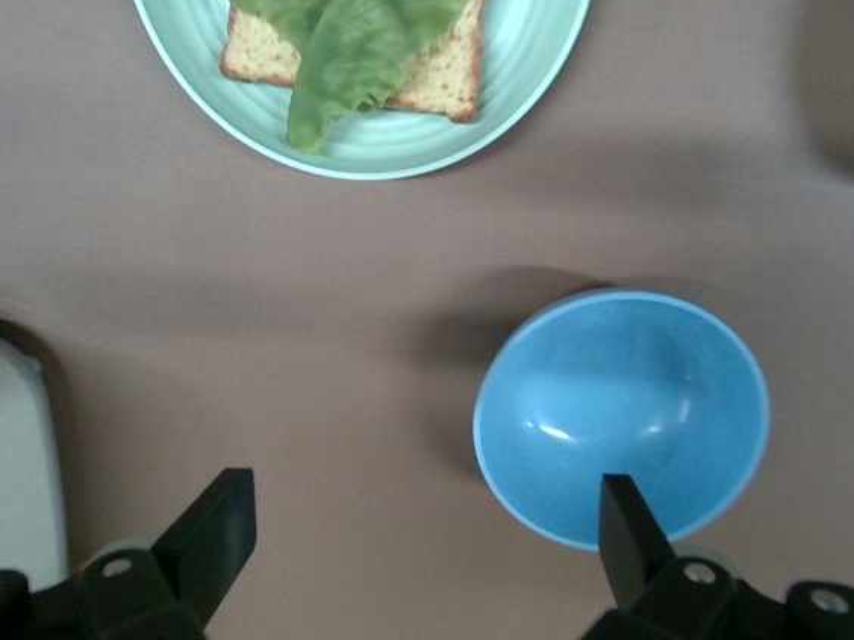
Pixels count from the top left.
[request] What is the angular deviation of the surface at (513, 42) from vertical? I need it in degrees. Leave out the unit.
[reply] 74
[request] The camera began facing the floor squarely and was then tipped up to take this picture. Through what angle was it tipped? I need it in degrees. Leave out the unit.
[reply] 21
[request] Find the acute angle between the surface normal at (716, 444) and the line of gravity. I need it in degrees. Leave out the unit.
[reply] 68
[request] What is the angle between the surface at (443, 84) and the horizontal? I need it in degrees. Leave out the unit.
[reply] 2
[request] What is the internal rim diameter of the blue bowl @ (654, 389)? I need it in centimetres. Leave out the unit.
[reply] 13
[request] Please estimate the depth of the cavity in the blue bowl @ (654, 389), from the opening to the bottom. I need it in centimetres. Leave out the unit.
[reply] 5
